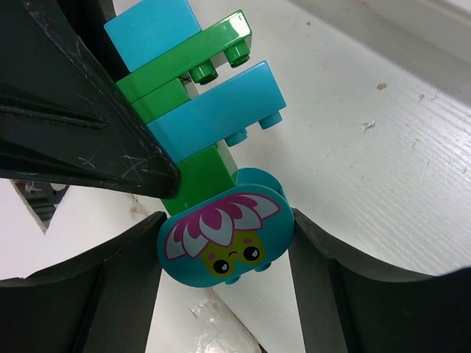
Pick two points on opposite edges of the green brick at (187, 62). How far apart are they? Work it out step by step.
True size ≈ 1.5 cm
Endpoints: (178, 46), (199, 82)
Apparent size = √((199 - 178)² + (82 - 46)²) = 42 px
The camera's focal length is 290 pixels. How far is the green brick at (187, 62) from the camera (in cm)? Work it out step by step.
Depth = focal length · true size / apparent size = 290 · 1.5 / 42 = 10.4 cm
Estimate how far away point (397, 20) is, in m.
0.179
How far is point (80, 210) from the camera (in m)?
0.321
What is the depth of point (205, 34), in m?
0.106
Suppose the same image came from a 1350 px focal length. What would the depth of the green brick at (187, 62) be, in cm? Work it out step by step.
Depth = focal length · true size / apparent size = 1350 · 1.5 / 42 = 48.2 cm
